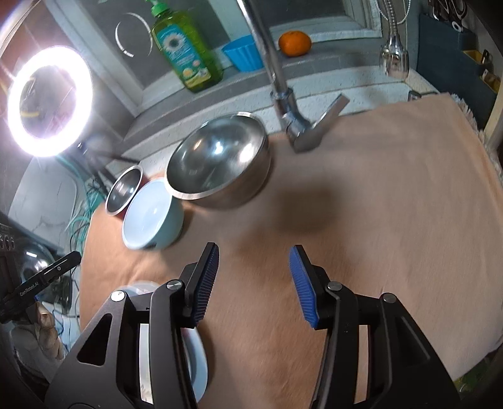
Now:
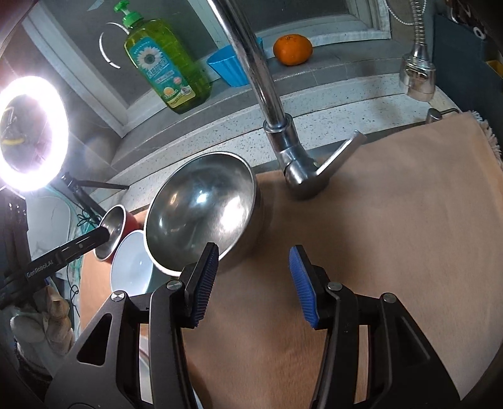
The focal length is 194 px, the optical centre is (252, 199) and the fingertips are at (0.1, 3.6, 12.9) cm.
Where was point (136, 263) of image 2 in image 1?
[150, 213]
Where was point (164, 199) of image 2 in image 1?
[185, 149]
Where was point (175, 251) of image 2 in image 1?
[194, 188]
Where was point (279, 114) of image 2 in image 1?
[283, 85]
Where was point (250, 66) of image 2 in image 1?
[263, 47]
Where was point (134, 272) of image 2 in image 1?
[146, 221]
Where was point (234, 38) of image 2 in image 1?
[252, 24]
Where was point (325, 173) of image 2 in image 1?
[318, 128]
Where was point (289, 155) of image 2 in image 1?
[290, 117]
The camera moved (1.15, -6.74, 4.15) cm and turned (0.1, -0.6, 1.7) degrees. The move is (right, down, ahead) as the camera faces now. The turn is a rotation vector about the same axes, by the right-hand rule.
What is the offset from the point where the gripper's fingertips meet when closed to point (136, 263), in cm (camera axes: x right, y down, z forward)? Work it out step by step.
Same point in image 1: (150, 213)
Lens distortion: too large to triangulate
Depth ~ 23.9 cm
Right of the camera ~ -17.1 cm
Down from the camera ~ 9.5 cm
Offset = (right, down, depth) - fingertips = (-17.1, 9.5, 23.9) - (0.1, 3.6, 12.9) = (-17.2, 5.9, 11.0) cm
Between the fingers? no
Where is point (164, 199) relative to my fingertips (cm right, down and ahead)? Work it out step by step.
Same point in image 1: (185, 149)
Lens distortion: too large to triangulate
Depth ~ 22.9 cm
Right of the camera ~ -11.2 cm
Down from the camera ~ 0.1 cm
Offset = (right, down, depth) - fingertips = (-11.2, 0.1, 22.9) - (0.1, 3.6, 12.9) = (-11.3, -3.5, 10.0) cm
Between the fingers? no
